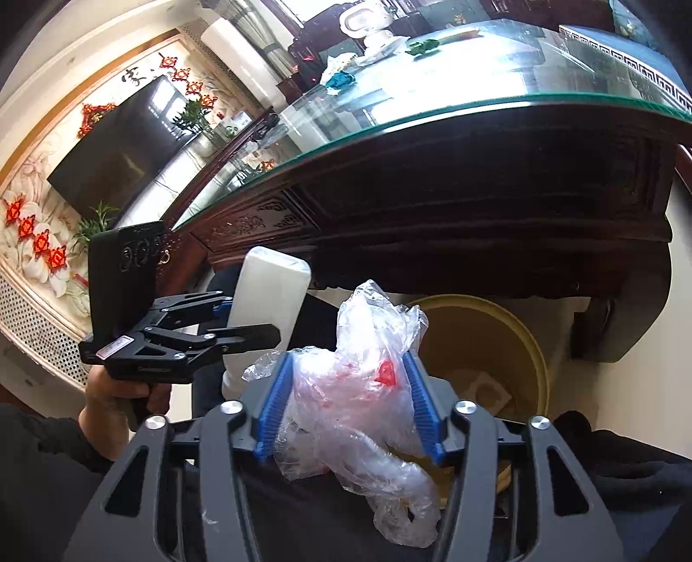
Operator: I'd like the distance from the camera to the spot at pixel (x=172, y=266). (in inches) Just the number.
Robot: 55.3
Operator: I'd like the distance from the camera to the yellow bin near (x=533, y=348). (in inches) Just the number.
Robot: 10.0
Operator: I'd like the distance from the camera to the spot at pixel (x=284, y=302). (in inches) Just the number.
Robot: 7.2
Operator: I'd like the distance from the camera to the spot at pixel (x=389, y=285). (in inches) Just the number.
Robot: 16.7
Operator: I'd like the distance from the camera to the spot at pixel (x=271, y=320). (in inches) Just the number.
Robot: 7.2
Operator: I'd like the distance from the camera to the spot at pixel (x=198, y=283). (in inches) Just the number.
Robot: 60.7
